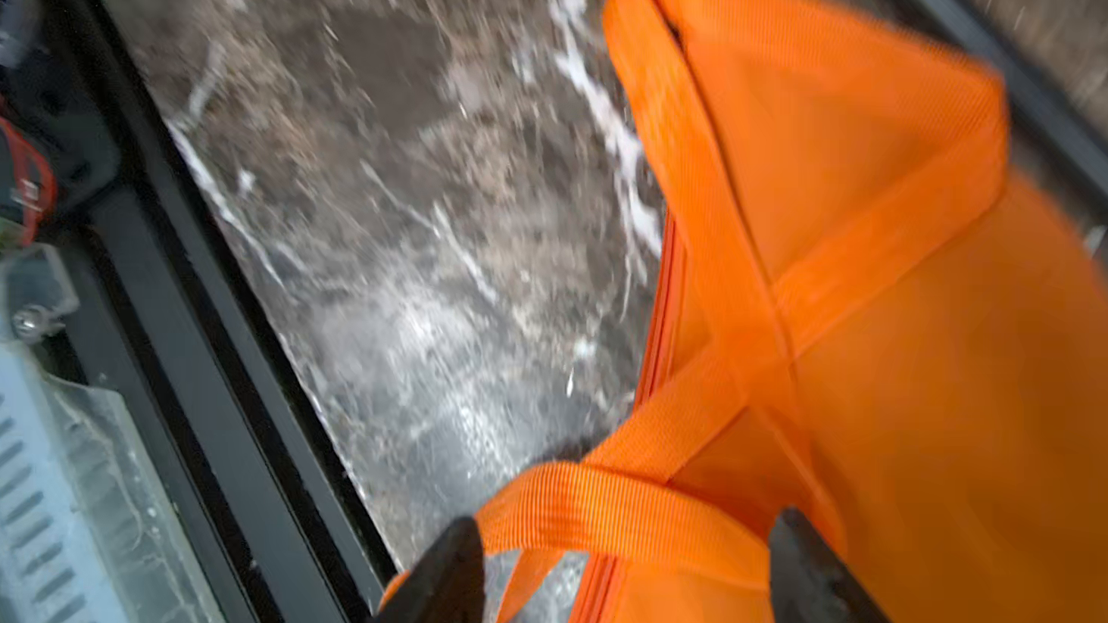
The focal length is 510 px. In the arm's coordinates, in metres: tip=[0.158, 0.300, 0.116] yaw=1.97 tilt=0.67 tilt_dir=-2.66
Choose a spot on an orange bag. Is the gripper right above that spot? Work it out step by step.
Orange bag: at (888, 369)
Where the gripper would land: (644, 456)
Offset right in the picture ≈ 0.090 m
Offset up in the picture ≈ 0.030 m
Picture right, in the arm's axes = (cos(yaw), sin(yaw)) = (cos(1.97), sin(1.97)) = (-0.389, 0.921)
Picture up, in the arm's axes = (-sin(yaw), cos(yaw)) = (-0.921, -0.389)
Move = offset right × picture right + offset up × picture up = 0.090 × (-0.389, 0.921) + 0.030 × (-0.921, -0.389) = (-0.063, 0.071) m
Goal = tip + move = (0.158, 0.300) + (-0.063, 0.071) = (0.095, 0.371) m
Length of the move = √((-0.063)² + 0.071²) = 0.095 m
Lined up (within 0.02 m)? 0.095 ≥ 0.02, so no
